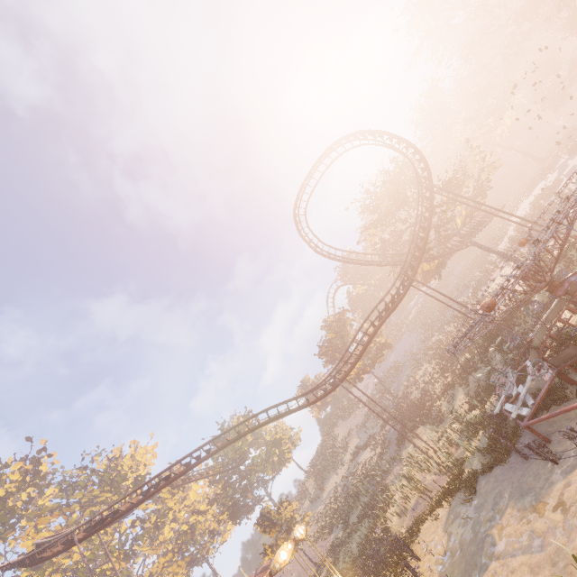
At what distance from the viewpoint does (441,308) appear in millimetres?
53188

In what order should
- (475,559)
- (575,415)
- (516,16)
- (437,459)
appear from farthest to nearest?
(516,16)
(437,459)
(575,415)
(475,559)

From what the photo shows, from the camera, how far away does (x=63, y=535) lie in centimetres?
2102

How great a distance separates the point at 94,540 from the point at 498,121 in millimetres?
92776

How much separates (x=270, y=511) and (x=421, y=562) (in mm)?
21556

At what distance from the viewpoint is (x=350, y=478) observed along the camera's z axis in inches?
1582

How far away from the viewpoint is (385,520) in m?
21.0

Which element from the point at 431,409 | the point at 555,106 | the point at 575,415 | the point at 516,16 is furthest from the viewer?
the point at 555,106

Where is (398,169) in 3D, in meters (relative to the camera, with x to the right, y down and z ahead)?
(13.51, -14.74, 35.59)

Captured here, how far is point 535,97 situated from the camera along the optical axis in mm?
54688

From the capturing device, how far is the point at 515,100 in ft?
226

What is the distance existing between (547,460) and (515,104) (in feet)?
299

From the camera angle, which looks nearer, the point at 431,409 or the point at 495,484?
the point at 495,484

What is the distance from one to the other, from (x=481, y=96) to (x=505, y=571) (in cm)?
6550

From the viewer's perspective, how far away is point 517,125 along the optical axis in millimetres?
71062

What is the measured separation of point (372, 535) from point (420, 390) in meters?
19.7

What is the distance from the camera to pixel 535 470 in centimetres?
1016

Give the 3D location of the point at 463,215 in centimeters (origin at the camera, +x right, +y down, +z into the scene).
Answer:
(2397, -992, 3944)

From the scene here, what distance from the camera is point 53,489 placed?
4509cm

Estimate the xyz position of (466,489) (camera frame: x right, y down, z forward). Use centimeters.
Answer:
(844, 951, 1367)

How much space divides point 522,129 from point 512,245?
54868 mm

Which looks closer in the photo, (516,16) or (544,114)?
(516,16)

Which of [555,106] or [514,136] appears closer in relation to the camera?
[555,106]
